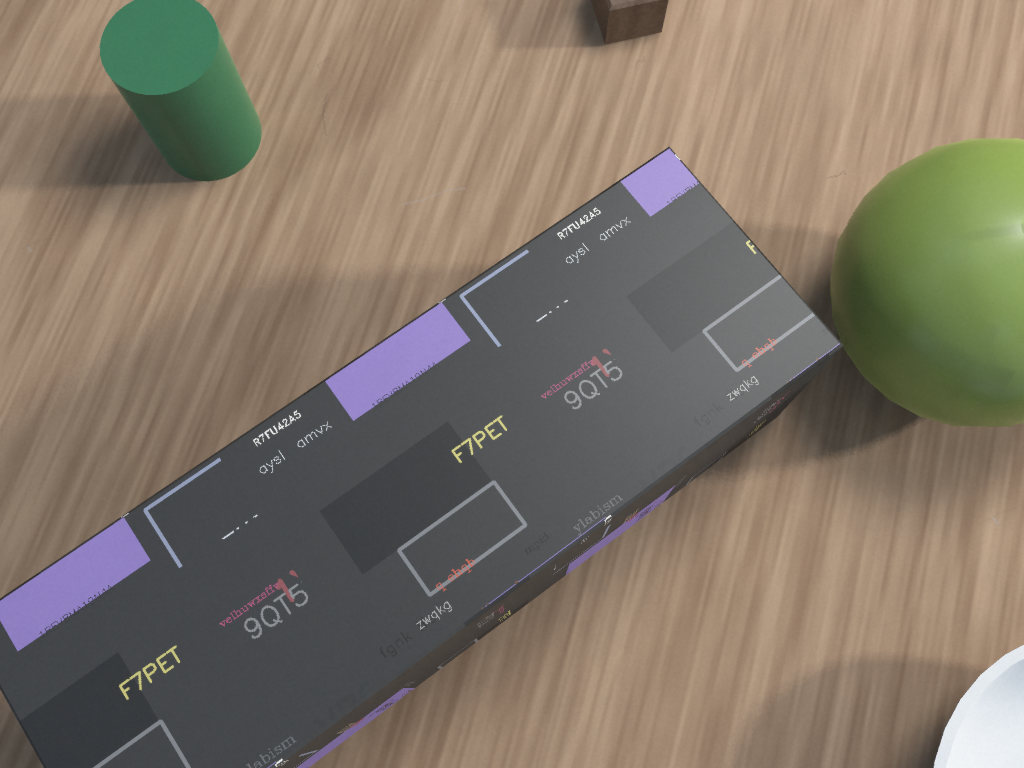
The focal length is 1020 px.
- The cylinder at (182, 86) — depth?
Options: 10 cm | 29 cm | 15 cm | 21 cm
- 29 cm
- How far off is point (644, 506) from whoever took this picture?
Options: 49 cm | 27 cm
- 27 cm
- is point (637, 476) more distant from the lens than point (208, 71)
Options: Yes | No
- No
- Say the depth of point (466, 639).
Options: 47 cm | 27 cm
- 27 cm
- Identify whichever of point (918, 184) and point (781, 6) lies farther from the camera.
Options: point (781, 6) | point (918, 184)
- point (781, 6)
